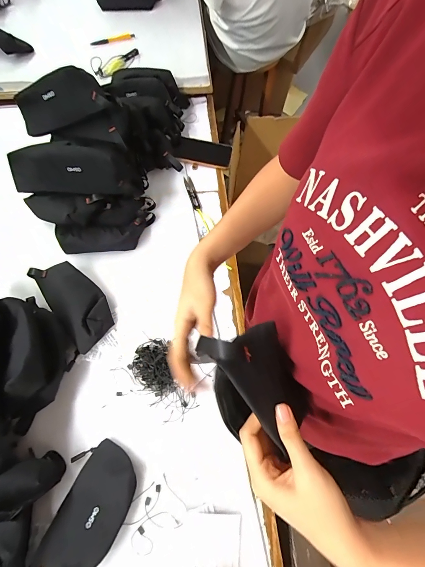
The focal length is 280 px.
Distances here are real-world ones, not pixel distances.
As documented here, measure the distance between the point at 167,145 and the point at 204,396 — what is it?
0.60m

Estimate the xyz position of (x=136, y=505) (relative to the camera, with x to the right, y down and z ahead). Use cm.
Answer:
(-12.4, 36.5, 46.7)

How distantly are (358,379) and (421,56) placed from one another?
0.681ft

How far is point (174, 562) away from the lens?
444 mm

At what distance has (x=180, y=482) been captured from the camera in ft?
1.56

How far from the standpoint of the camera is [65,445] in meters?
0.50

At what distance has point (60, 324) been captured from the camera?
52.2 cm

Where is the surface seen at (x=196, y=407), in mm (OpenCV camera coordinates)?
(-28, 224, 515)

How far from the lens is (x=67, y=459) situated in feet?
1.60

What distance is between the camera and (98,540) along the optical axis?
1.397 ft

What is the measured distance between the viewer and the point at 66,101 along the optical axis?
0.54 metres

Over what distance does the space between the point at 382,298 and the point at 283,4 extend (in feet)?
3.75

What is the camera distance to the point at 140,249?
641 mm

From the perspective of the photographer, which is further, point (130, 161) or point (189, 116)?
point (189, 116)

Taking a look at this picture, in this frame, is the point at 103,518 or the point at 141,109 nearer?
the point at 103,518

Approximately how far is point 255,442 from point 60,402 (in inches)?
16.50

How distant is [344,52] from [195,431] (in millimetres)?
542

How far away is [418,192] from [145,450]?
53.2 centimetres

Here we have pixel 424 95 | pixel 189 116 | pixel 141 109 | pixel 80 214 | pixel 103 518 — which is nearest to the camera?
pixel 424 95

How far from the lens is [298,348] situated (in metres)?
0.28

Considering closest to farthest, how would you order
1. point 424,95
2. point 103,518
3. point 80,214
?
point 424,95
point 103,518
point 80,214

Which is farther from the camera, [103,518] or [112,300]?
[112,300]

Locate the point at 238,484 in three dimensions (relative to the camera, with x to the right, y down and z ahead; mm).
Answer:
(43, 337, 476)
